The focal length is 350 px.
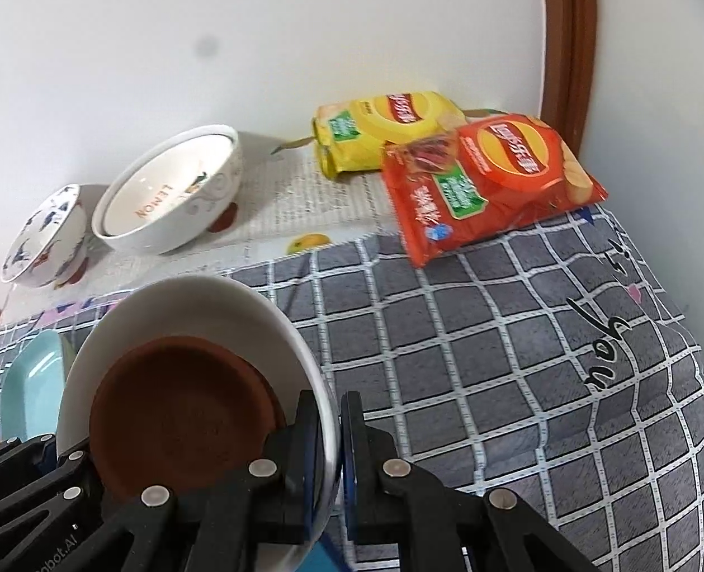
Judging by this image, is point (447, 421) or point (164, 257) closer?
point (447, 421)

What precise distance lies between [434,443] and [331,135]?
11.45 inches

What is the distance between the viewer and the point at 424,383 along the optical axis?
220 millimetres

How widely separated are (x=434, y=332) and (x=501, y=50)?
0.410 m

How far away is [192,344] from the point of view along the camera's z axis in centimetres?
11.0

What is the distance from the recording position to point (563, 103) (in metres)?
0.387

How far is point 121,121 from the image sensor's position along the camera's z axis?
0.355m

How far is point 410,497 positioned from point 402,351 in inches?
6.79

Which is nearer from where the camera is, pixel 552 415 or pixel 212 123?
pixel 552 415

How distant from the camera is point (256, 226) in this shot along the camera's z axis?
13.52 inches

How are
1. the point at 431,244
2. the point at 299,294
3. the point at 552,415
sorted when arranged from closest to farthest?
the point at 552,415 < the point at 431,244 < the point at 299,294

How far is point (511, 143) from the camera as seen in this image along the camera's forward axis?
0.254m

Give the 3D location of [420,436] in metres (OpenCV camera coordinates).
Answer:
(0.044, 0.093, 0.197)

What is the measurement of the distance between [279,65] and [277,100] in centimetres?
5.0

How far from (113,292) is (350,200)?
11.23 inches

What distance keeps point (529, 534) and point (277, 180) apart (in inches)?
15.56

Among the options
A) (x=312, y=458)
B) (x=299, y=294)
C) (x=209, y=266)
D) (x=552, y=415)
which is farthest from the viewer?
(x=209, y=266)

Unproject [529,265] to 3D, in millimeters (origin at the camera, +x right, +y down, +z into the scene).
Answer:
(147, -19, 258)

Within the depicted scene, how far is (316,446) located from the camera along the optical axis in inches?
3.31

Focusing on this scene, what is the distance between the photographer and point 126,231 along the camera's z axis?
1.131 ft

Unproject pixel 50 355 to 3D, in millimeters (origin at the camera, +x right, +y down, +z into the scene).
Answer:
(-330, 69, 264)

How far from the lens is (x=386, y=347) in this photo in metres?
0.239

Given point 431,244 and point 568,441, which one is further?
point 431,244
